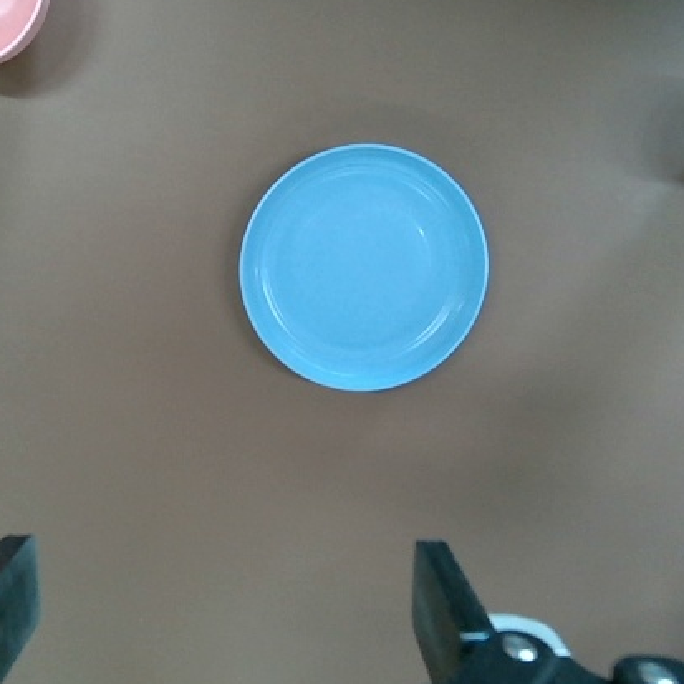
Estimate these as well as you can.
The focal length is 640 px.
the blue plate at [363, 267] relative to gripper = Right by 8.8 centimetres, up by 6.2 centimetres and forward by 37.8 centimetres.
